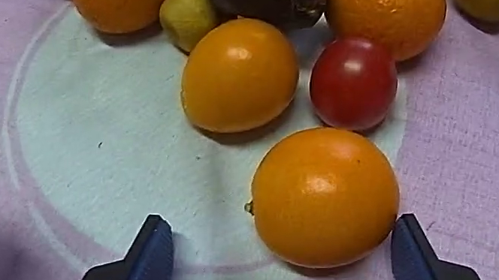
For the orange at (324, 190), the width is 38 mm.
The camera sees the orange at (324, 190) at a depth of 110 mm.
From the lens, the red tomato at (353, 78) is about 141 mm away.
